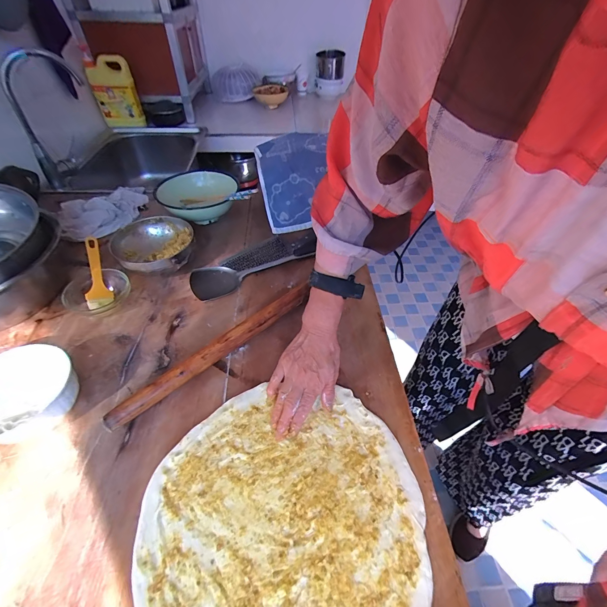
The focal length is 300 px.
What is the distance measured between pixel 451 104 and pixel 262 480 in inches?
16.09

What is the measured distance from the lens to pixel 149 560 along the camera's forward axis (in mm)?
315

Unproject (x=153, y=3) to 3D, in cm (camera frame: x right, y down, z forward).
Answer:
(-51.0, -101.7, 100.9)

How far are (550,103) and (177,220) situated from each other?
0.61m

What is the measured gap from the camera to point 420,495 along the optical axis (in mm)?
356

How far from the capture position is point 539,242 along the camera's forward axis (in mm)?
202

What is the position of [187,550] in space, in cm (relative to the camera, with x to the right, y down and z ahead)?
(-12.4, 26.6, 32.1)

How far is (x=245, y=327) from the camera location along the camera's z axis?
19.22 inches

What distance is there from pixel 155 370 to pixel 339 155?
1.330 feet

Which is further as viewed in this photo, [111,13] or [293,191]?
[111,13]

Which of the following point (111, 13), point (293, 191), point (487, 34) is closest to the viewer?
point (487, 34)

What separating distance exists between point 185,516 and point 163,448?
0.293 feet

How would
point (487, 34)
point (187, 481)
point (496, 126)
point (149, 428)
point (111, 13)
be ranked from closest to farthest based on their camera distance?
point (487, 34) < point (496, 126) < point (187, 481) < point (149, 428) < point (111, 13)

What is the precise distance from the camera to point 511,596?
2.644 feet

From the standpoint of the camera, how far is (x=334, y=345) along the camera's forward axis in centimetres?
42.8

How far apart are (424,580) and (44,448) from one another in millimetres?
479

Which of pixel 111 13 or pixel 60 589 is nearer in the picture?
pixel 60 589

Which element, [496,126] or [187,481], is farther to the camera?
[187,481]

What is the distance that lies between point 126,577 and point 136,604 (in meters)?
0.03

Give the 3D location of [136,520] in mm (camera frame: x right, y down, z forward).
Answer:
(-193, 250, 343)

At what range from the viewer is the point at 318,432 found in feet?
1.33

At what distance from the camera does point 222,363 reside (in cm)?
47.8

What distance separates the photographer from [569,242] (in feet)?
0.61
